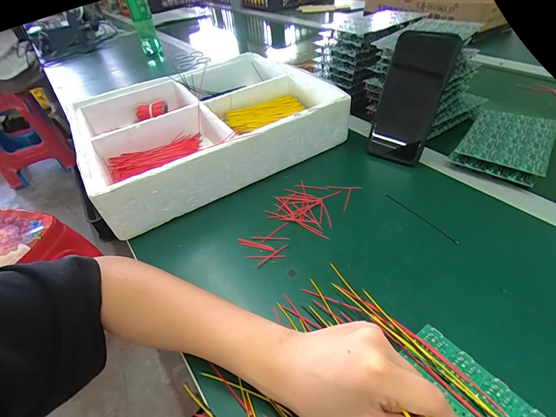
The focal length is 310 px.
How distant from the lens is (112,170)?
47.3cm

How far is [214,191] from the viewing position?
1.373ft

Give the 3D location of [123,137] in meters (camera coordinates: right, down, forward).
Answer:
(-0.240, -0.111, 0.473)

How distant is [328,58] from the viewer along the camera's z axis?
577 millimetres

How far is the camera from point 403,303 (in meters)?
0.294

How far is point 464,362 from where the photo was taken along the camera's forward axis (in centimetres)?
23.8

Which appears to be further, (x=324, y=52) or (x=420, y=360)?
(x=324, y=52)

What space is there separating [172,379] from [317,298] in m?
0.915

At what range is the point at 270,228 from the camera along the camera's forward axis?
38.5 cm

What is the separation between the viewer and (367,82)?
19.63 inches

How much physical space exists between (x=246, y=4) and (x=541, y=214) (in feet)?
4.912

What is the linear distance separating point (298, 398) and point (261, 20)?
155.0 cm

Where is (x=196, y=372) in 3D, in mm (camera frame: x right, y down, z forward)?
(-71, 143, 265)

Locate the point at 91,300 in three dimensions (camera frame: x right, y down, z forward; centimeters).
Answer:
(-16.0, 7.9, 26.1)

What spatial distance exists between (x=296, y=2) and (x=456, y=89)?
1147mm

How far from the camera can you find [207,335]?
0.792 feet

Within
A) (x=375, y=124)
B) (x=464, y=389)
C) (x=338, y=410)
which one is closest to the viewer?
(x=338, y=410)

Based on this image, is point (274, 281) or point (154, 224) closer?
point (274, 281)

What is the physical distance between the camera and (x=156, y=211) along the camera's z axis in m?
0.390

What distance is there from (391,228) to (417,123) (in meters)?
0.173

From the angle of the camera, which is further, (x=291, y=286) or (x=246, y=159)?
(x=246, y=159)

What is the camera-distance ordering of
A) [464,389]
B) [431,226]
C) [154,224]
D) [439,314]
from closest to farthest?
[464,389], [439,314], [431,226], [154,224]

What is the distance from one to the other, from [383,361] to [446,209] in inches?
10.16
